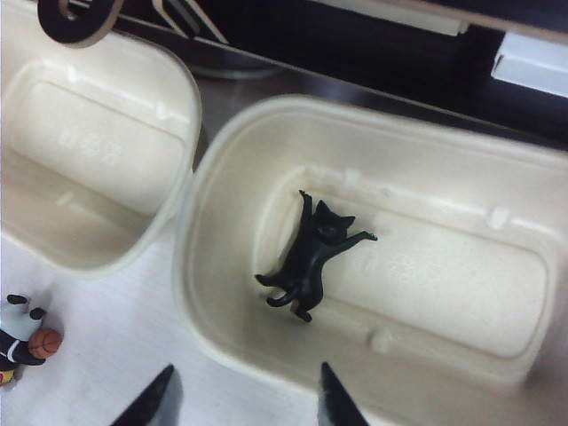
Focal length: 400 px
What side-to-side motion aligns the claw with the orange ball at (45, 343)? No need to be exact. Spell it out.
Left: thirteen centimetres

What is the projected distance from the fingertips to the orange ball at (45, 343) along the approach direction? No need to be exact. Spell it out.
Nine centimetres

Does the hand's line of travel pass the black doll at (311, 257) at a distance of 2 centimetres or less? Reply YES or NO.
NO

